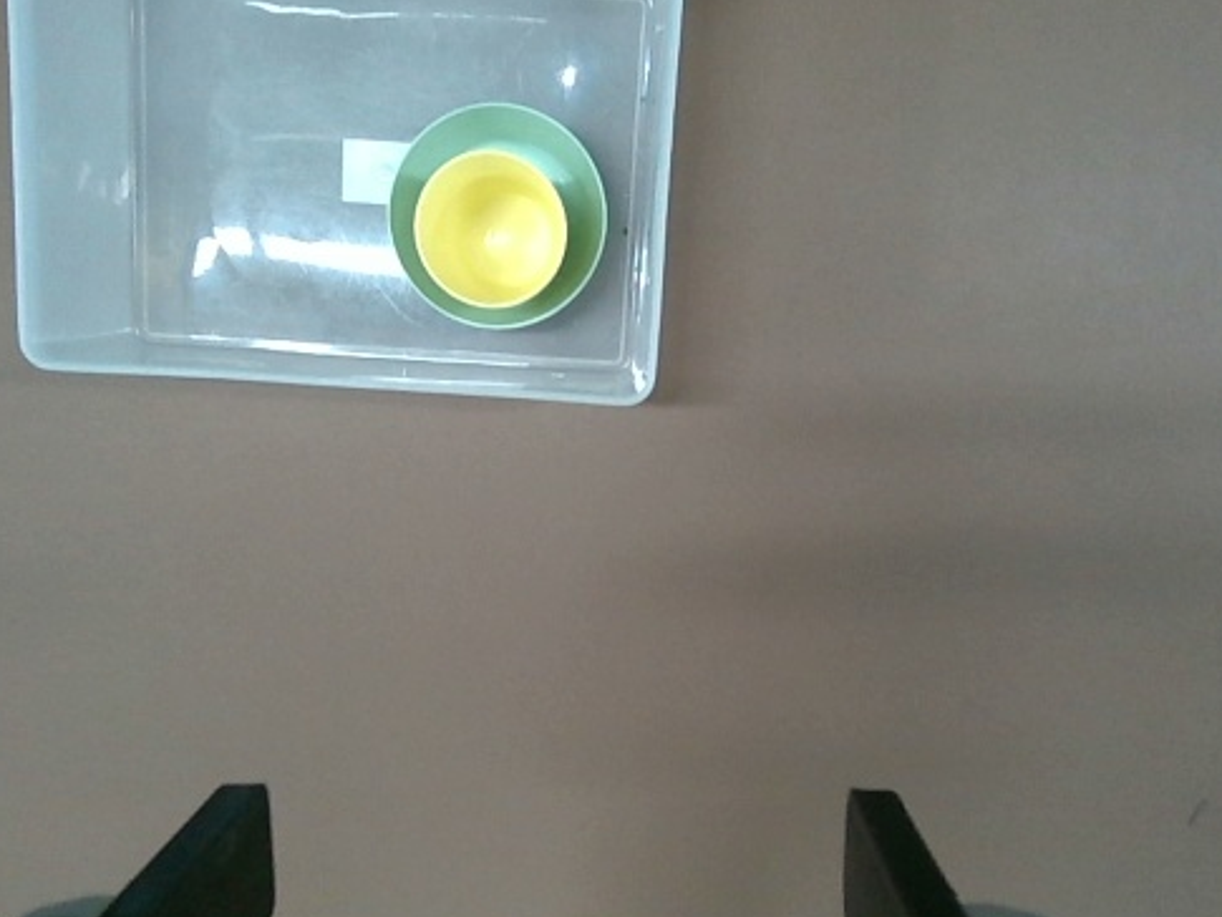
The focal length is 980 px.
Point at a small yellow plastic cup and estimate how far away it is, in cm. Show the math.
Position in the image: (492, 217)
Opposite edges: (490, 149), (490, 308)
Size in pixels = 308 - 149 = 159 px
True size ≈ 7.9 cm
Depth = focal length * true size / size in pixels = 980 * 7.9 / 159 = 48.7 cm
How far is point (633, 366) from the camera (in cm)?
55.6
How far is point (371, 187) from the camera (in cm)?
57.4
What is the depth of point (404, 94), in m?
0.565
